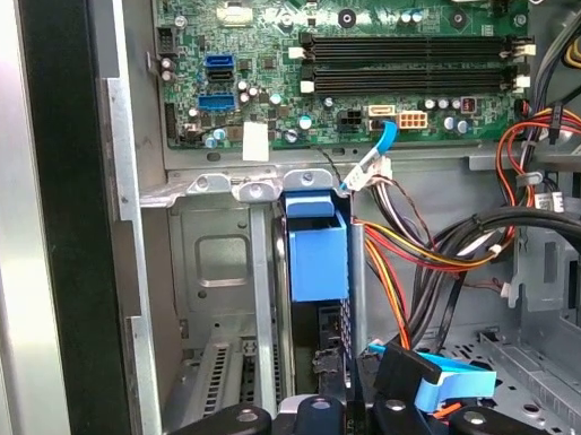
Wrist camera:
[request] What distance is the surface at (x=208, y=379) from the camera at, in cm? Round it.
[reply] Around 26 cm.
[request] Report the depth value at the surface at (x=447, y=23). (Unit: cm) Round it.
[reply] Around 29 cm.
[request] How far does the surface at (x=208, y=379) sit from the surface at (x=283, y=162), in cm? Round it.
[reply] Around 14 cm.
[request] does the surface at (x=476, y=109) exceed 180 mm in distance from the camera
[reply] Yes.
